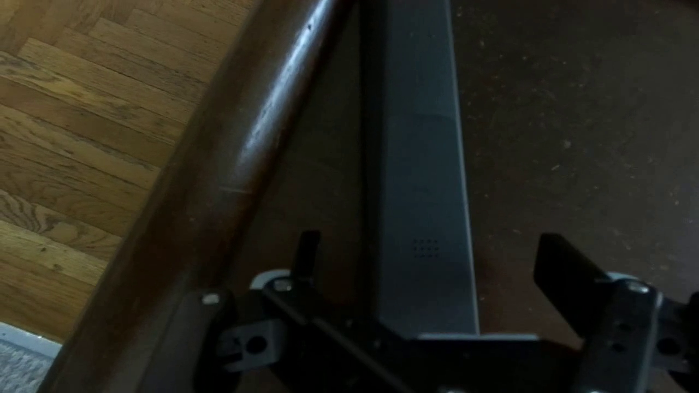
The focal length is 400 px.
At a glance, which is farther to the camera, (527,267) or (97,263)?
(97,263)

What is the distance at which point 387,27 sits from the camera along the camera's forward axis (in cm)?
17.8

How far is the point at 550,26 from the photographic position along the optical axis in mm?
216

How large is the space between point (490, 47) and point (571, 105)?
0.052 meters

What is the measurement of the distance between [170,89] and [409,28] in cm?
82.8

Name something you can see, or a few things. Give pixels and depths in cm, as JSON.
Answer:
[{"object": "dark grey remote", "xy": [424, 180], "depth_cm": 16.6}]

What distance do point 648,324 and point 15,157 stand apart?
105.5cm

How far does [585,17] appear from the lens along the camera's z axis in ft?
0.720

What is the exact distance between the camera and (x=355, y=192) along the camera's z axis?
18.7 cm

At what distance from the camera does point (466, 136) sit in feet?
0.652

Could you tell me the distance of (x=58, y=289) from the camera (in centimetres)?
78.4

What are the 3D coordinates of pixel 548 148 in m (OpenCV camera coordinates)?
(0.098, -0.025, 0.202)

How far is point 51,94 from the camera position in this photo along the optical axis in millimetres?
848

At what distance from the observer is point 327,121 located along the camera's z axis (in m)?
0.192

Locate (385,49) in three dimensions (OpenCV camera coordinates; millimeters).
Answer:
(14, -66, 177)

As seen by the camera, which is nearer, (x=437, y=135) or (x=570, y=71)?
(x=437, y=135)

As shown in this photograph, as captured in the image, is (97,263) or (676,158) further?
(97,263)

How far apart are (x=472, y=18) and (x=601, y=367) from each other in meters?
0.187
